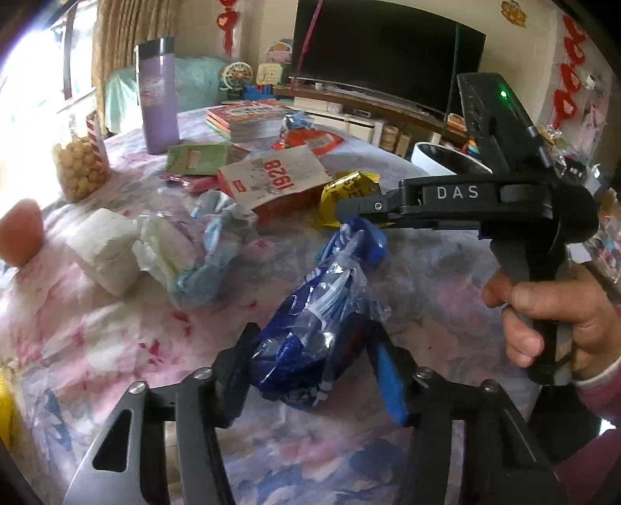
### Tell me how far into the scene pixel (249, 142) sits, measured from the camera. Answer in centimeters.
approx. 35.5 cm

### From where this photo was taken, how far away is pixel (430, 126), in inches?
approx. 43.7 in

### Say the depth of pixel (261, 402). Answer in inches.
approx. 4.7 in

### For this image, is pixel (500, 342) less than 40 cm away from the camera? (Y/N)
Y

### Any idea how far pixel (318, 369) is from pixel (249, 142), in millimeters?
approx. 377 mm

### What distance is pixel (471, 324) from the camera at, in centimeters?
approx. 17.1 cm

